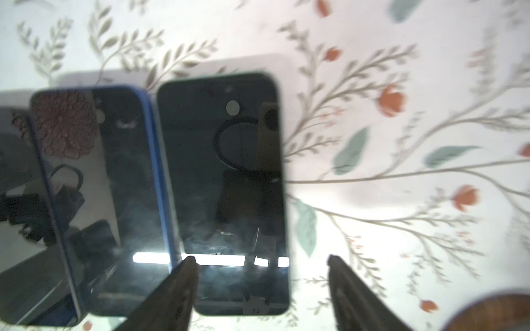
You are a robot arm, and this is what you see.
Input: Tell me which way, left or right, the TCP should go for the end phone seen at [226, 186].
Output: Left
Input: Estimate how much forward motion is left before the fingertips draw level with the end phone seen at [226, 186]. No need to be exact.
Output: 3 centimeters
